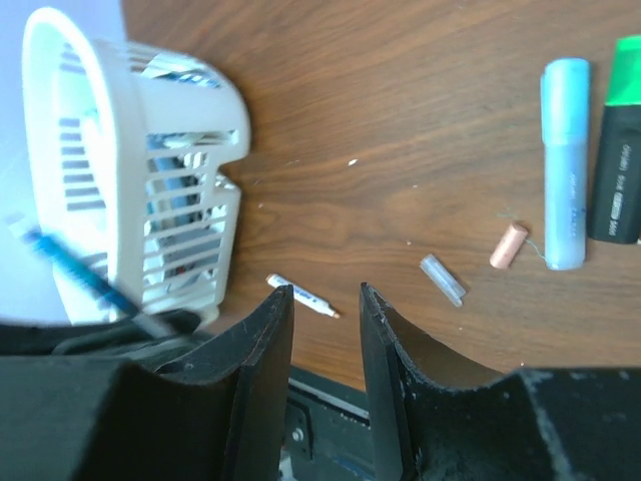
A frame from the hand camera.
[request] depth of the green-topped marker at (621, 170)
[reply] 0.205 metres
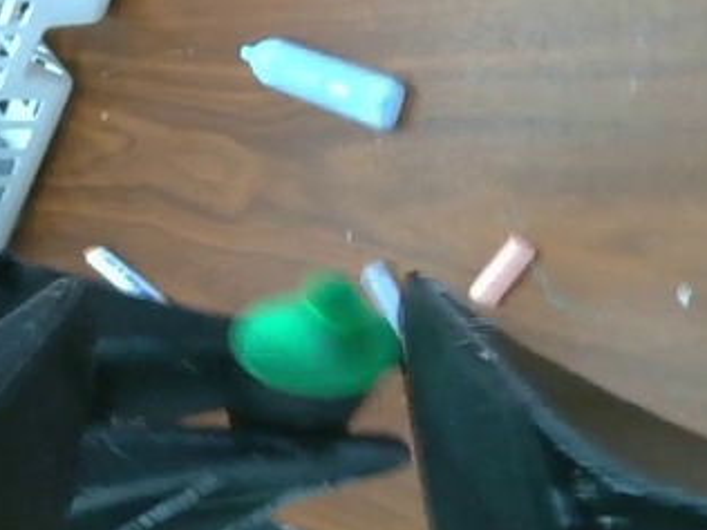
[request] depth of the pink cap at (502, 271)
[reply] 0.363 metres
